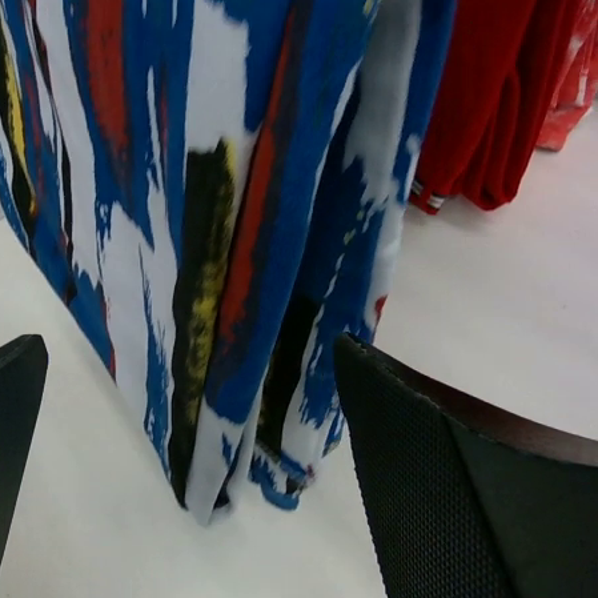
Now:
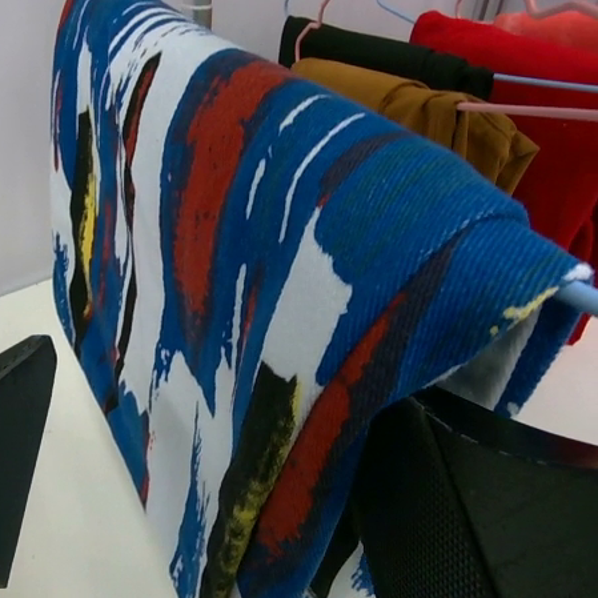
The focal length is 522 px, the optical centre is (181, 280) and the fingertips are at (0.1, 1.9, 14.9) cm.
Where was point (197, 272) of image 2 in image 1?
[114, 100]
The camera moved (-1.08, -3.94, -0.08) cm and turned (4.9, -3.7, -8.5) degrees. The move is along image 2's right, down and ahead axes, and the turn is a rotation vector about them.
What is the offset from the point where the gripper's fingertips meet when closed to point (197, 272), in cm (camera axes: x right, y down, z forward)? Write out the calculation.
In image 1: (114, 100)
Lens distortion: small
Without the rotation = (114, 100) rotated by (-4.9, 3.7, 8.5) degrees = (172, 144)
Shift in y = 144 - 272 = -128 px
Pixels from centre = 144 - 280 = -136 px
Depth = (focal length * move down - pixels from centre * move ahead) / shift = (522 * (-3.94) - (-136) * (-0.08)) / (-128) = (-2056.68 - 10.88) / (-128) = -2067.56 / (-128) = 16.2 cm
Right of the camera = (x - centre x) * depth / focal length = (197 - 181) * 16.2 / 522 = 0.5 cm
Down from the camera = (y - centre y) * depth / focal length = (272 - 280) * 16.2 / 522 = -0.2 cm
From the fingertips = (right, down, depth) - fingertips = (0.5, -0.2, 16.2) - (0.1, 1.9, 14.9) = (0.4, -2.1, 1.3) cm
Between the fingers? no
